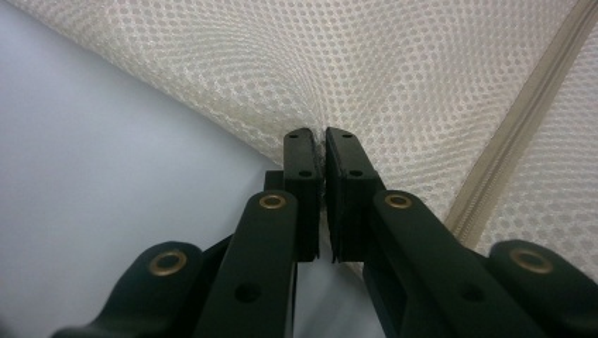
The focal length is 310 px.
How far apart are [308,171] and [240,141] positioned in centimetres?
5.2

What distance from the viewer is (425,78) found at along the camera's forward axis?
14.2 cm

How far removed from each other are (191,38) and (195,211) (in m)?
0.074

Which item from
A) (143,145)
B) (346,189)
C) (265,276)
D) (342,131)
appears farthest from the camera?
(143,145)

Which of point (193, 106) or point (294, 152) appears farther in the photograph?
point (193, 106)

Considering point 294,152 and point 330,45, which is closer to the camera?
point 294,152

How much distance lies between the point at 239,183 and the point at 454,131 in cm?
9.6

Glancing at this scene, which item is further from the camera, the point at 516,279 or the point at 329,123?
the point at 329,123

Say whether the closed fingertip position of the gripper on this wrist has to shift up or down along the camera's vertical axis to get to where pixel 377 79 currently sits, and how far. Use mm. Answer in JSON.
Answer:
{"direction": "up", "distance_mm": 37}

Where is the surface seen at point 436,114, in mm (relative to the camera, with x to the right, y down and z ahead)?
(61, -24, 136)

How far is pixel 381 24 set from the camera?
0.154 m

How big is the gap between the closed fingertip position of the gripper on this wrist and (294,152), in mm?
13

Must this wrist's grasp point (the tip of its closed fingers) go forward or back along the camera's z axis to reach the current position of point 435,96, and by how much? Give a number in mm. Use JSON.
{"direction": "forward", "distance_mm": 32}

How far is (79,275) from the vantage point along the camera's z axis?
10.9cm

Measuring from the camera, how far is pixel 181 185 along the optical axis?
125mm

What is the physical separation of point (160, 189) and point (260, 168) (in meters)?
0.042

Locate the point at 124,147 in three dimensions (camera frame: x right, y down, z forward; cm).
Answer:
(-7.5, -1.0, 13.2)

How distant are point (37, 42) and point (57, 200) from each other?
0.093m

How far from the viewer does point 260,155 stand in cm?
12.5

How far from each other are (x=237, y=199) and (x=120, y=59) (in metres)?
0.081

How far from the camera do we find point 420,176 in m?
0.123

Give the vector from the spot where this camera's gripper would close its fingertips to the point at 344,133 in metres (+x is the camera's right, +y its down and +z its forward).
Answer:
(0.011, -0.008, -0.001)

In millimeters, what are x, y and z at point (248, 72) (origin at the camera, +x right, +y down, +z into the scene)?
(-20, -38, 121)

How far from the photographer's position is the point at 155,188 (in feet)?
0.406

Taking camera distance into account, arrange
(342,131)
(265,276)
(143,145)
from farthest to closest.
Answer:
(143,145)
(342,131)
(265,276)

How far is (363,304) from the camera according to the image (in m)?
0.109

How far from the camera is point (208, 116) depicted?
0.123 meters
